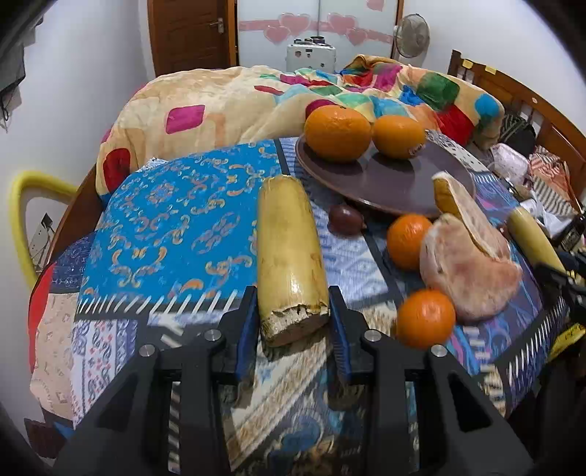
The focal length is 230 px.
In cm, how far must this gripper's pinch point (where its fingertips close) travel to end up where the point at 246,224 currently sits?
6.7

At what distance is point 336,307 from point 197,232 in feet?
0.388

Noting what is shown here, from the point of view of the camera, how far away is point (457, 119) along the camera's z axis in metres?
0.459

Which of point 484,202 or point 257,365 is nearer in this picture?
point 257,365

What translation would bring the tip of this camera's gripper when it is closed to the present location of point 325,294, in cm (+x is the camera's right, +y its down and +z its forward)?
(1.5, -0.7, -2.8)

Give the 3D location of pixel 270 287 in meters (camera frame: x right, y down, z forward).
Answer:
(-0.011, 0.024, 0.103)

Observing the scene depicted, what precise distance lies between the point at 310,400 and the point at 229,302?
0.071 meters

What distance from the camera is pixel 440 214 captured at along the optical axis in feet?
0.461

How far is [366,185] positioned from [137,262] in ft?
0.659

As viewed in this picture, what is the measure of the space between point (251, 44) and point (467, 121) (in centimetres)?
175.8

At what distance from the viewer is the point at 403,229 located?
128 mm

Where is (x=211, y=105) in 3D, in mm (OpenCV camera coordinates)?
(-183, -291, 418)

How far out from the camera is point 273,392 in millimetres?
90

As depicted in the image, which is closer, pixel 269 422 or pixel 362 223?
pixel 269 422

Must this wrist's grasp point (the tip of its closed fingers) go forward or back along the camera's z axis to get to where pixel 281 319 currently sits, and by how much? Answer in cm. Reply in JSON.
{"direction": "back", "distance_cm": 3.7}

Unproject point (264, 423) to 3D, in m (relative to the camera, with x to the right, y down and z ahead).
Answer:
(-0.014, 0.088, 0.078)

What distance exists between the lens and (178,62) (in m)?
1.629

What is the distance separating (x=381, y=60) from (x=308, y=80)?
394mm

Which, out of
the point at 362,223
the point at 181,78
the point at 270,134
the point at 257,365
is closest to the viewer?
the point at 257,365

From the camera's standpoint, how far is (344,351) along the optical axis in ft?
0.237

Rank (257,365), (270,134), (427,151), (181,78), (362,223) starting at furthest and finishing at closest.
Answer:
(181,78) → (270,134) → (427,151) → (362,223) → (257,365)

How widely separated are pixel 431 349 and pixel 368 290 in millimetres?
67

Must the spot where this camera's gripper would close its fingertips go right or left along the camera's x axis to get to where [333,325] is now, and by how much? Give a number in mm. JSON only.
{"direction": "right", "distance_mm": 18}

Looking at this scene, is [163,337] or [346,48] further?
[346,48]

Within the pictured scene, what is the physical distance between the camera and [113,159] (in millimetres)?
396

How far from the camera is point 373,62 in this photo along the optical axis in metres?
0.784

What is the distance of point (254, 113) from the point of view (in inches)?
16.48
